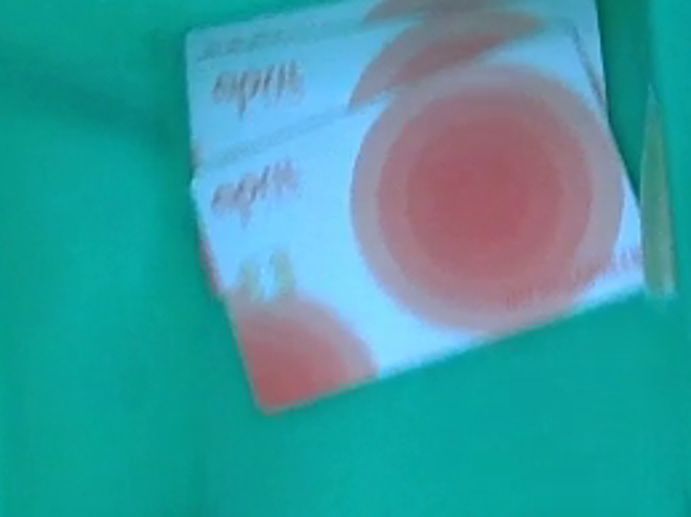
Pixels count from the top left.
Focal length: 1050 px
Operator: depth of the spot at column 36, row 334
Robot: 168 mm.
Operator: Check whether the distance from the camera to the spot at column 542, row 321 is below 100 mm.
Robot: Nope.
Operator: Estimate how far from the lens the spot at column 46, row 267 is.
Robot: 174 mm.
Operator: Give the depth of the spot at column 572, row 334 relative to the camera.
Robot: 206 mm.
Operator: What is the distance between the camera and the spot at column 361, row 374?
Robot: 215 mm.
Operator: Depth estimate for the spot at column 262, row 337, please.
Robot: 220 mm.
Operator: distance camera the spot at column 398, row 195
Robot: 214 mm.
